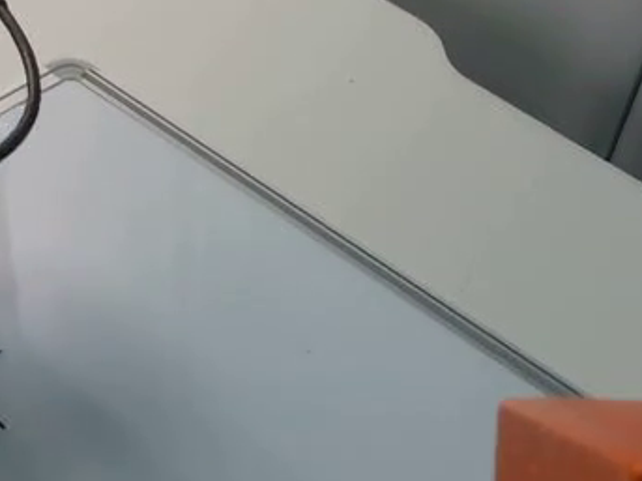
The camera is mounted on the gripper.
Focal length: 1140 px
* **the spot at column 191, row 156 depth (cm):** 71
* **depth reading for the spot at column 433, row 225 (cm):** 70
* **farther object (the spot at column 532, row 161 | the spot at column 208, row 388):** spot at column 532, row 161
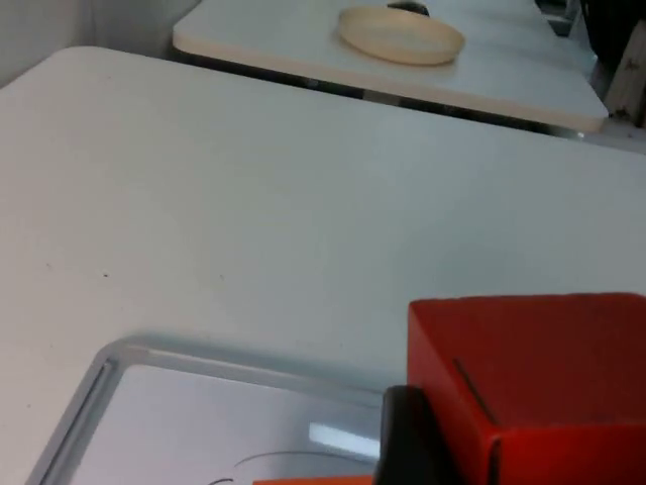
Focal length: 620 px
* **the spot at column 604, row 65 depth (cm):** 137
* **depth reading for the pale dish located at column 401, row 34 (cm):** 97
* **farther object (the spot at column 571, row 58 | the spot at column 339, row 243):** spot at column 571, row 58
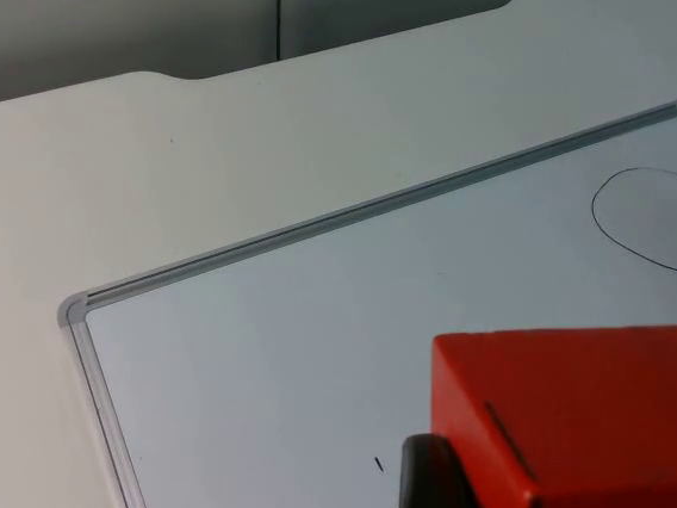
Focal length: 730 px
* **the red cube located at column 583, row 438 depth (cm):** 9
* **depth reading for the whiteboard located at column 310, row 361 (cm):** 52
* **farther object (the spot at column 292, row 505 | the spot at column 416, row 334):** spot at column 416, row 334
